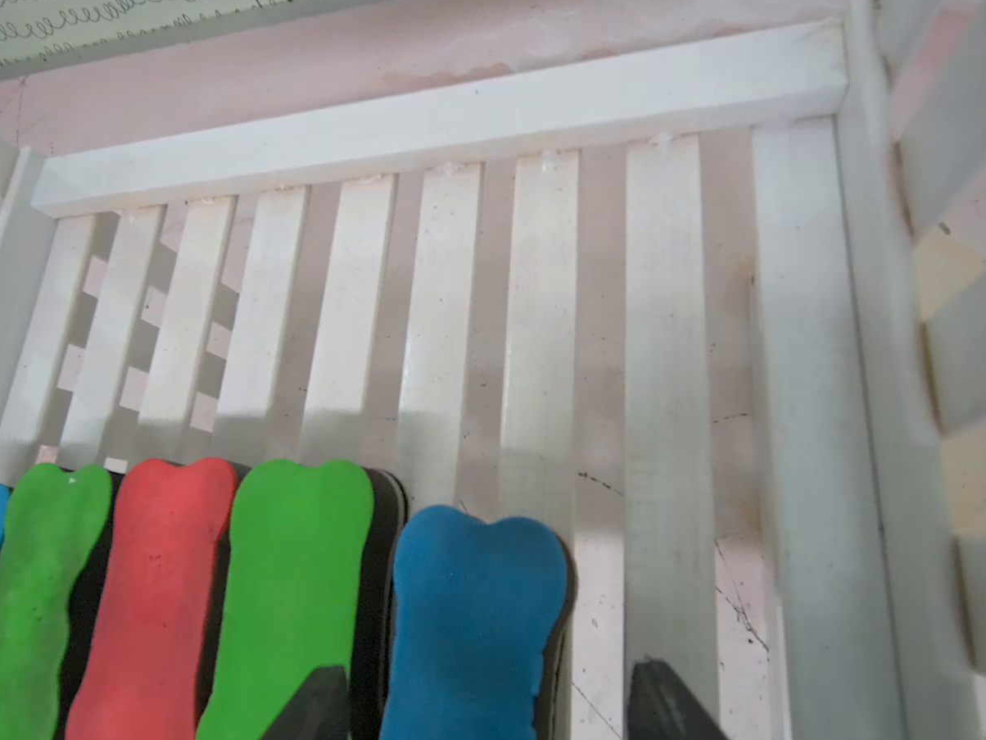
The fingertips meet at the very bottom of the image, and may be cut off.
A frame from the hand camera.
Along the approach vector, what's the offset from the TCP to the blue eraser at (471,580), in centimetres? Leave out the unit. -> 2.3
